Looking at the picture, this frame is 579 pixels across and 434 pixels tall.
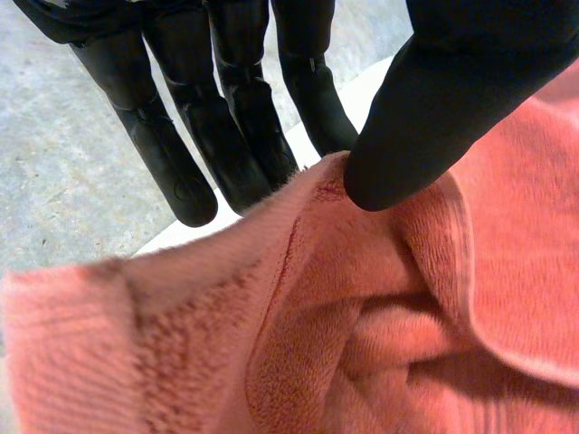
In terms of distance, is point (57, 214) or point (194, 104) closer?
point (194, 104)

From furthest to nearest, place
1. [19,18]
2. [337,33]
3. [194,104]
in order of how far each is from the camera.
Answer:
[337,33]
[19,18]
[194,104]

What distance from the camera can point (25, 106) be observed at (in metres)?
0.48

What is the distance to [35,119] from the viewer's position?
49.0cm

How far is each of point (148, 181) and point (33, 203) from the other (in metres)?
0.17

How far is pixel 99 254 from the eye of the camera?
22.20 inches

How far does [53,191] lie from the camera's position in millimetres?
512

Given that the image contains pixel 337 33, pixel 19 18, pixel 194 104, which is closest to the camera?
pixel 194 104

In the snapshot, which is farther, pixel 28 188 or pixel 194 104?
pixel 28 188

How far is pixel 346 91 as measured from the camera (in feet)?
2.66

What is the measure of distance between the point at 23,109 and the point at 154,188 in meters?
0.21

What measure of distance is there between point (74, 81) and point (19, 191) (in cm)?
17.6

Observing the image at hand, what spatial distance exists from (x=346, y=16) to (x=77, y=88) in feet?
2.08

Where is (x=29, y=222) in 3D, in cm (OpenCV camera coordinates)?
(-37.0, 0.4, 49.9)

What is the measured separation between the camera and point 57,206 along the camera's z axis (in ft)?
1.70

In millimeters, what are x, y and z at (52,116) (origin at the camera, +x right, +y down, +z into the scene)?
(-339, -148, 501)

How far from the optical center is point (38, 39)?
1.596 ft

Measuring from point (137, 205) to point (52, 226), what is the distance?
0.407 feet

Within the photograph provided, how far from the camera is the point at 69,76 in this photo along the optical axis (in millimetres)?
511

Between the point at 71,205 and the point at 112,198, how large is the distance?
5.9 centimetres

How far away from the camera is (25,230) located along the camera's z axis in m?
0.50

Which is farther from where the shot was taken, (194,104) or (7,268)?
(7,268)

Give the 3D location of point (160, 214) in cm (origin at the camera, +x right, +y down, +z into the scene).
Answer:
(-22.6, -0.9, 61.8)
